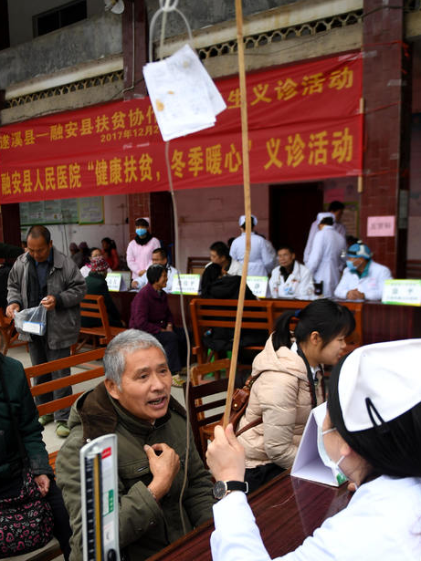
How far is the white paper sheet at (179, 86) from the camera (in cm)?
113.3
